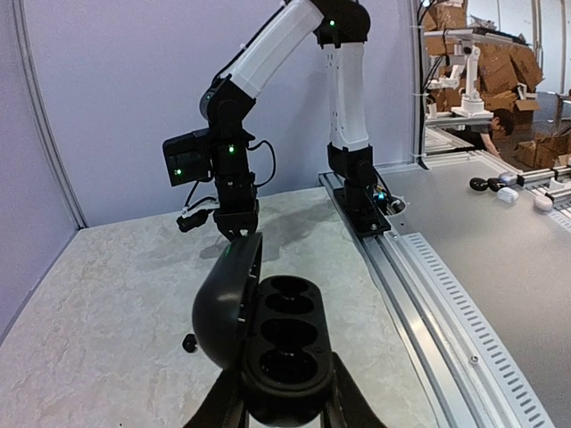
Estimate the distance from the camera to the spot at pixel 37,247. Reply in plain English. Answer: Measured from the camera, the spot at pixel 37,247 is 23.4 inches away.
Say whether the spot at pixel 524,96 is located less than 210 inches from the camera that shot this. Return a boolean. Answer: true
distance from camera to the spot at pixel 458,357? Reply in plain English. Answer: From the lens, the spot at pixel 458,357 is about 11.8 inches away.
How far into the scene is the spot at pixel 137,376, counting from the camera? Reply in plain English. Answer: From where the picture was taken, the spot at pixel 137,376 is about 13.2 inches away.
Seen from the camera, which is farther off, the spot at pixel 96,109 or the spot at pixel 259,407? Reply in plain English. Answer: Between the spot at pixel 259,407 and the spot at pixel 96,109, the one that lies farther from the camera is the spot at pixel 96,109.
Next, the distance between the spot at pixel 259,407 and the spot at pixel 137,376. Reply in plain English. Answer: Going straight from the spot at pixel 259,407 to the spot at pixel 137,376 covers 14.8 inches.
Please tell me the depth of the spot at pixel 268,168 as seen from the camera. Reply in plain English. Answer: Measured from the camera, the spot at pixel 268,168 is 31.4 inches away.
